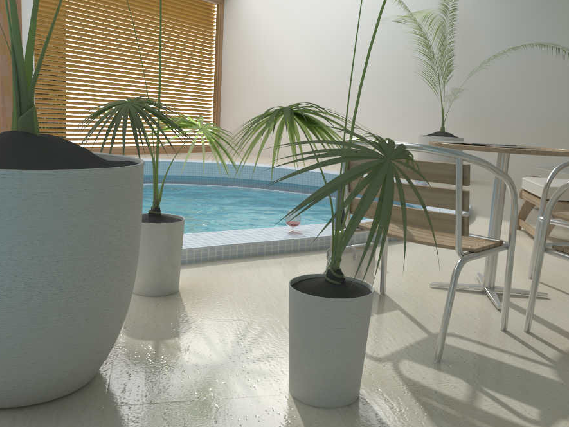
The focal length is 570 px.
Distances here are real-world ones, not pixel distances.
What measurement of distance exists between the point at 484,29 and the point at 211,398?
8.49 meters

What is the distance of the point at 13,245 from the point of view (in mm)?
1326

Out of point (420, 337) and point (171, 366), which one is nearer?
point (171, 366)

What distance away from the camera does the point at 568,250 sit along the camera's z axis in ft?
6.89

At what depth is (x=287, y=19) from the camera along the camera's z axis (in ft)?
34.5

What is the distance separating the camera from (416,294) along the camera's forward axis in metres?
2.71

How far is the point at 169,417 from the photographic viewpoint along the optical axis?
4.96 feet

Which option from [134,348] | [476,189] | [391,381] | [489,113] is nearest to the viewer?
[391,381]

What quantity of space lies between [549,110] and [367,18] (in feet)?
11.1

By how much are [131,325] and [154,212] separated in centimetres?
55

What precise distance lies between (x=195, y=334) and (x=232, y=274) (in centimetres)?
81

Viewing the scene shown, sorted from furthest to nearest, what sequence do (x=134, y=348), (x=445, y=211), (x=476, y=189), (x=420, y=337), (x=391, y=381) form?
1. (x=476, y=189)
2. (x=445, y=211)
3. (x=420, y=337)
4. (x=134, y=348)
5. (x=391, y=381)

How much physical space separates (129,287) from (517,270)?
2.42 metres

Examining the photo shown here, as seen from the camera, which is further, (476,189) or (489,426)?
(476,189)

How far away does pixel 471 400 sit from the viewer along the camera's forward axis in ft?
5.52

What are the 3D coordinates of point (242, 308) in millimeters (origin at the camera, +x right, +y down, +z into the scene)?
(-173, 397, 2379)

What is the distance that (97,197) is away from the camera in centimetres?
142

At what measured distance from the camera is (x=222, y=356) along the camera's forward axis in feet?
6.25

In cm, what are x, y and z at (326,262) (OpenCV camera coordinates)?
(24, 28, 321)

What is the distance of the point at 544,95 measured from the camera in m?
8.35

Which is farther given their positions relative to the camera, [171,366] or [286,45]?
[286,45]

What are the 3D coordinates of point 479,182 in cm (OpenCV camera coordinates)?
(292, -47, 844)

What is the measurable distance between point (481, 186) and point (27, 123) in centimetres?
720
